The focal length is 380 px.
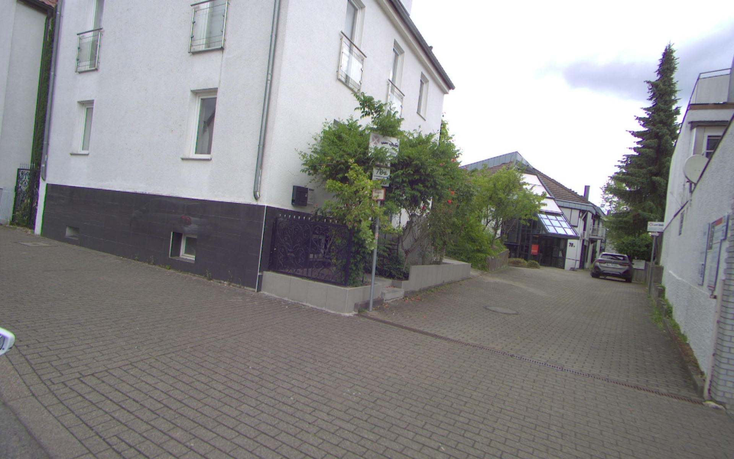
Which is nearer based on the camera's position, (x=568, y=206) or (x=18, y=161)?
(x=18, y=161)

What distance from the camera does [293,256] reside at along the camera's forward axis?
6.89 m

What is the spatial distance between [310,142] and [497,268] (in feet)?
44.7

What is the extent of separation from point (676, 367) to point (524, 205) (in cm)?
1326

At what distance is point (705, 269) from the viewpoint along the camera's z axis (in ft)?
18.2

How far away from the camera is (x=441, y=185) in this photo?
687cm

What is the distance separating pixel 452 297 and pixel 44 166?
1198 cm

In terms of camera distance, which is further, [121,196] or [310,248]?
[121,196]

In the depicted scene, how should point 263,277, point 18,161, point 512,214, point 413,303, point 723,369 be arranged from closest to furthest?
point 723,369 → point 263,277 → point 413,303 → point 18,161 → point 512,214

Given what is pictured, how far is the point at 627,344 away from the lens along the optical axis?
6.56m

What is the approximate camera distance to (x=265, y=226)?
6.95 meters

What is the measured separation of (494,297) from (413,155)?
522 cm

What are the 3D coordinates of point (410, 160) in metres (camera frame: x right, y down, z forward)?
(0.75, -1.36, 6.75)

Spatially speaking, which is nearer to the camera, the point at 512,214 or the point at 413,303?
the point at 413,303

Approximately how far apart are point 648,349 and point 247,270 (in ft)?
23.5

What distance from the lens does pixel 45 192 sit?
422 inches

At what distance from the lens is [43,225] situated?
1087 cm

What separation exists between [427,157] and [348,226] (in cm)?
182

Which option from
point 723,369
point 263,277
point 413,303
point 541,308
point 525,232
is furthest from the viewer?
point 525,232

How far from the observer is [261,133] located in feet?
22.9

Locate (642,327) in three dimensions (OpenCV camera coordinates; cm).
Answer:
(593, 183, 817)

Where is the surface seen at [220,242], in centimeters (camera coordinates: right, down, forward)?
(-294, 5, 747)

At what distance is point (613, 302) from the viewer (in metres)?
11.9
